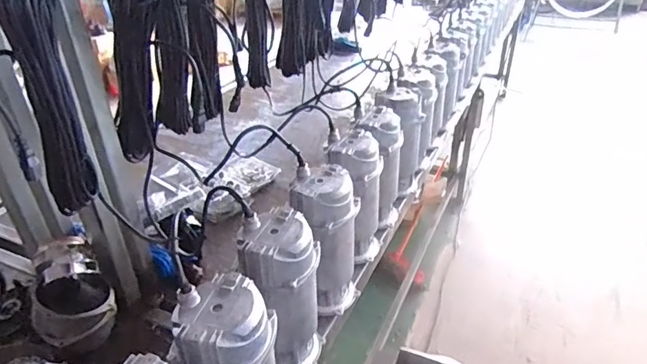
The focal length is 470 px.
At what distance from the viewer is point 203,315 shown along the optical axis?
1.991ft

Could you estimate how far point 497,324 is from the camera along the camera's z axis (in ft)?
6.43

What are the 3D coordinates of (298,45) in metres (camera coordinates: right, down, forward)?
(-0.072, -0.405, 1.382)

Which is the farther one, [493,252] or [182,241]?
[493,252]

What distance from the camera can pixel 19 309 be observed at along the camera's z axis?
100.9 cm

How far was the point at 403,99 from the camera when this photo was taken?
125.7 cm

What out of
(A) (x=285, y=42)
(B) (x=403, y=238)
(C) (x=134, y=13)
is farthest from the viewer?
(B) (x=403, y=238)

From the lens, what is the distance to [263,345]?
62.0 centimetres

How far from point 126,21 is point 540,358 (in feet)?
6.02

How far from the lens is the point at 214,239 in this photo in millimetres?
1215

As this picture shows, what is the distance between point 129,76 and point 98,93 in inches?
2.84

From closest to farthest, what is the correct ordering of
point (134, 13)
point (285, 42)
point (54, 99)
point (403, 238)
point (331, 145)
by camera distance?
point (54, 99), point (134, 13), point (331, 145), point (285, 42), point (403, 238)

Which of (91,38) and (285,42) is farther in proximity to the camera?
(285,42)

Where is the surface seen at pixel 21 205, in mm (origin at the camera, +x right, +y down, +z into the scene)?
(-644, 50, 1009)

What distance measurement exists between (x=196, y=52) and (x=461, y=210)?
2.13 m

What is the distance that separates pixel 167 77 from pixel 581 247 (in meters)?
2.42

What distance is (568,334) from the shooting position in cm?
192.8

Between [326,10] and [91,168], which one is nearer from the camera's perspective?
[91,168]

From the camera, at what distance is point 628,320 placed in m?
1.99

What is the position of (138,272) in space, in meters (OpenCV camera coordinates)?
(-0.413, 0.204, 1.051)

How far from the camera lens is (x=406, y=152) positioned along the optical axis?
1282 mm

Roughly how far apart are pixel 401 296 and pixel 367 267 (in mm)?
877

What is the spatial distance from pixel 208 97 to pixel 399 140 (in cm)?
46.0
